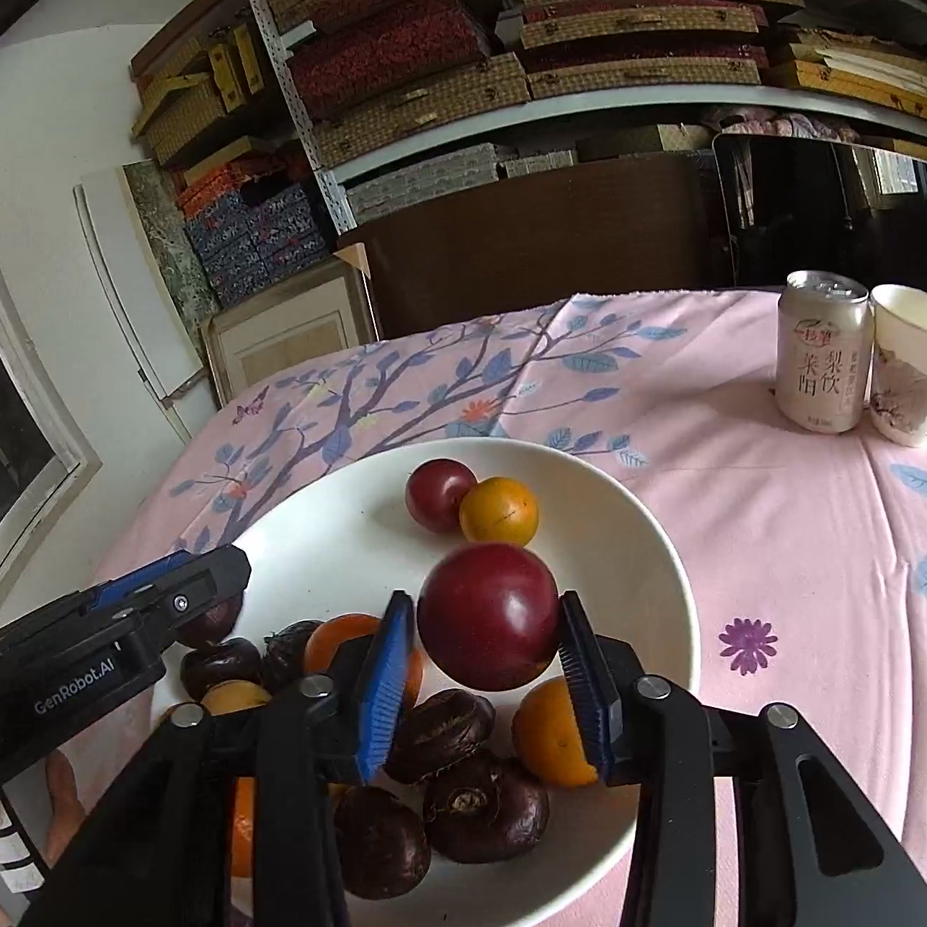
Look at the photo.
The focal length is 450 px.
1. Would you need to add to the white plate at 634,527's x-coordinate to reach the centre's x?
No
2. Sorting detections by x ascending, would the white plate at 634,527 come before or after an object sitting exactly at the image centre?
After
